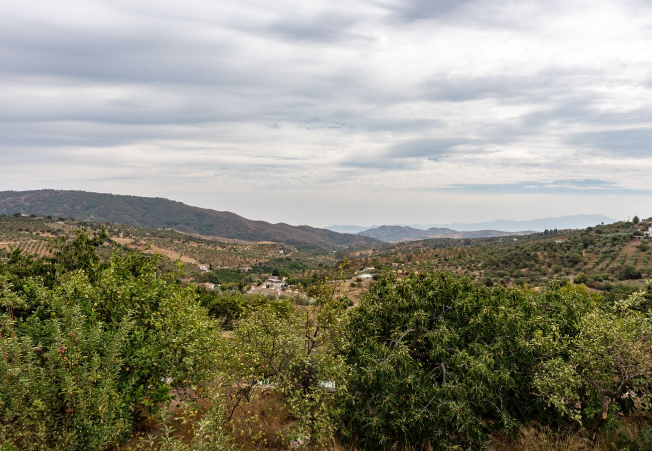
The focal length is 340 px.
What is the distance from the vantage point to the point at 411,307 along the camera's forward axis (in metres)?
7.84

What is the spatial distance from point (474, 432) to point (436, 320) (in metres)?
2.21

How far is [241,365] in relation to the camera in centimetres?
689

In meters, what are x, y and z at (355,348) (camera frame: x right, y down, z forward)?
(0.66, 2.76, 7.72)

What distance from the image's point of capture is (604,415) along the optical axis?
688 cm

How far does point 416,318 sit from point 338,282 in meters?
1.92

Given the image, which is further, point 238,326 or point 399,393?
point 238,326

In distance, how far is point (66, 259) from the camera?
13414 millimetres

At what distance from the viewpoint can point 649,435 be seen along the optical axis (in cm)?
704

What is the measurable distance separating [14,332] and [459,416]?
777cm

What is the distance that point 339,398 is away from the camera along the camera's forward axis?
7.17 m

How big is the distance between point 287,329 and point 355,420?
7.66 feet

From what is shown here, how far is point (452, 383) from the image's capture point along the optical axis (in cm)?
659

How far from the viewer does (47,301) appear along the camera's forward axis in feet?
19.8

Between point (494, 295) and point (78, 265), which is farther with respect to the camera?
point (78, 265)

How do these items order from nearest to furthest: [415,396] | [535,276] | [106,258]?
[415,396] → [535,276] → [106,258]

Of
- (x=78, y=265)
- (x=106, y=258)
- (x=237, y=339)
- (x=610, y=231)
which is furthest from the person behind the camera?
(x=610, y=231)

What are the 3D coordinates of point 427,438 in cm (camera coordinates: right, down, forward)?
(199, 419, 675)

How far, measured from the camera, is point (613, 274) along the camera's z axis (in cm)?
3650

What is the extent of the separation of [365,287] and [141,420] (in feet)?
116

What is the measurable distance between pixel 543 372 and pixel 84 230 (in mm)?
15396

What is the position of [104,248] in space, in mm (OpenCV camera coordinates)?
(-39103, 4021, 60562)

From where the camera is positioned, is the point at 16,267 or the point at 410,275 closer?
the point at 410,275
